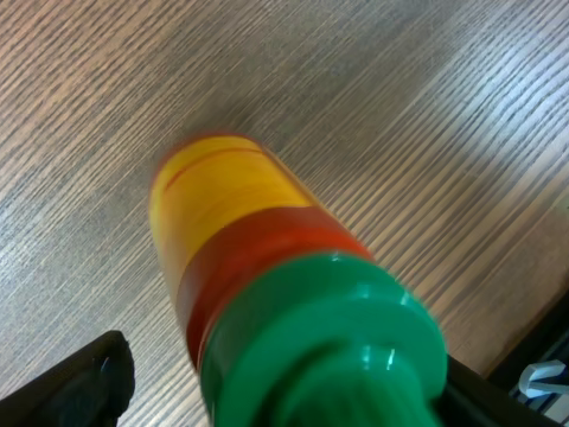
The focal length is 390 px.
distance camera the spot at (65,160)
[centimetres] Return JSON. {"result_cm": 17.2}
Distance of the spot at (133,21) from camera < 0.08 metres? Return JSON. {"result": false}
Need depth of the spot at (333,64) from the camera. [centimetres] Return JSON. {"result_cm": 20.4}
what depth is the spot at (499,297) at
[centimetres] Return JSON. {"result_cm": 30.2}
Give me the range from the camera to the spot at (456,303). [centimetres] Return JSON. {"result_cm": 28.7}
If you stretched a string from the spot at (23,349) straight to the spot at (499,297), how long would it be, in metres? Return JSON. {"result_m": 0.319}
